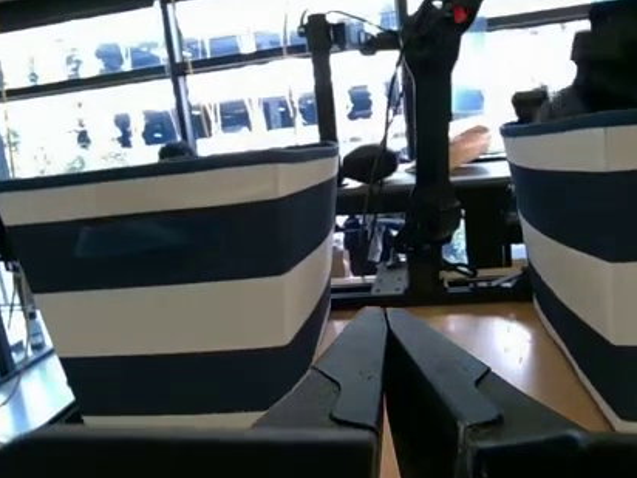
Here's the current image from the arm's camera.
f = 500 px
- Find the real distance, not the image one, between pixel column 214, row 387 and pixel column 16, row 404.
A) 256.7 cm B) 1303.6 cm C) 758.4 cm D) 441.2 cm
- A) 256.7 cm
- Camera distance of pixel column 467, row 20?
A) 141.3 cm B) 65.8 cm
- B) 65.8 cm
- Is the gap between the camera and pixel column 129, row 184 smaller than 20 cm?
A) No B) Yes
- A) No
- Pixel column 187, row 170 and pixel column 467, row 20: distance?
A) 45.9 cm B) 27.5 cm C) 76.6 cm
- A) 45.9 cm
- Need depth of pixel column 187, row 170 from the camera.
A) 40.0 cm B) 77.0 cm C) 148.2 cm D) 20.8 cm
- A) 40.0 cm
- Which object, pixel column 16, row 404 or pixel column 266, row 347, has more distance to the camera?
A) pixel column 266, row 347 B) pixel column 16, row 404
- B) pixel column 16, row 404
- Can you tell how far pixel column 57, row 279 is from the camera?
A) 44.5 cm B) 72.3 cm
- A) 44.5 cm
